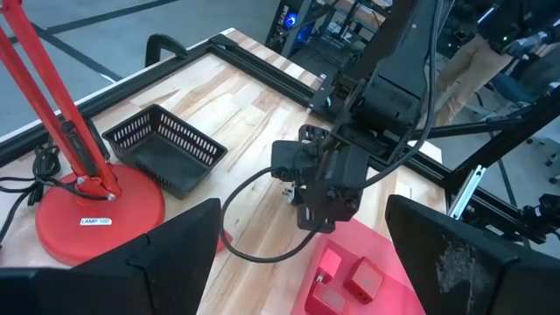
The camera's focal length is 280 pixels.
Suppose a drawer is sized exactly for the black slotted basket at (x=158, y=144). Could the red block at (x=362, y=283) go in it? yes
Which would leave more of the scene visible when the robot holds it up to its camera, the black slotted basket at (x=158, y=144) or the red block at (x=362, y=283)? the red block
